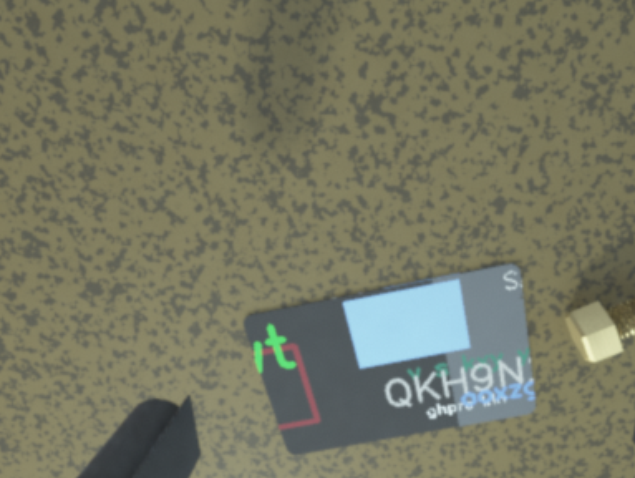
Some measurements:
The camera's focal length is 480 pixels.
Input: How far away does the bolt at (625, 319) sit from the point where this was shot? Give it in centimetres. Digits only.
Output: 12.3
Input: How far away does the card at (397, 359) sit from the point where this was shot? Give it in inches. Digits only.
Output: 5.8
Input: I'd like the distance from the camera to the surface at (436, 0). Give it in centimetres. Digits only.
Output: 12.1
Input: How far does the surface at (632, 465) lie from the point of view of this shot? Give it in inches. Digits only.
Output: 5.7
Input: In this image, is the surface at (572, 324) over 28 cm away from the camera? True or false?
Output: false
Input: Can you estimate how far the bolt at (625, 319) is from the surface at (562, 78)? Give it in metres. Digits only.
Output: 0.069
